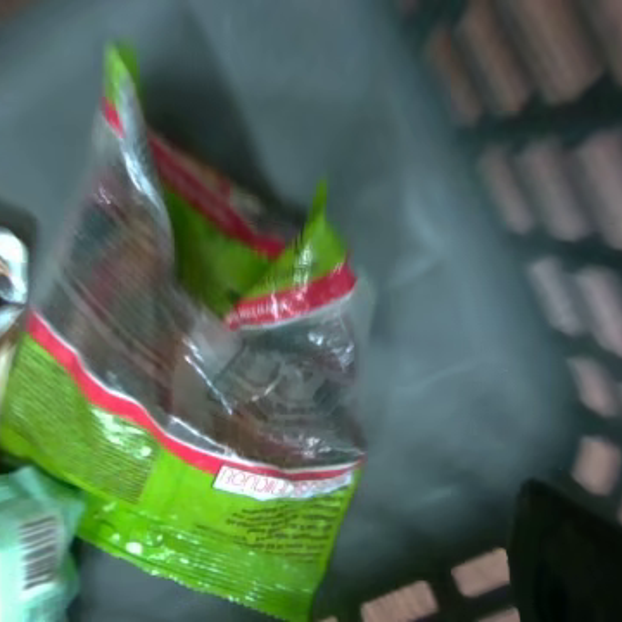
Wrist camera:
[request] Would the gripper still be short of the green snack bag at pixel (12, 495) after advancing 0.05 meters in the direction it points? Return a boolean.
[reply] True
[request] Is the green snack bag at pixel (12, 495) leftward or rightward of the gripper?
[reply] My answer: left.
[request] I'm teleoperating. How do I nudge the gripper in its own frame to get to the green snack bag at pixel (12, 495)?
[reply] Shift 0.072 meters left, 0.063 meters down and 0.068 meters forward.
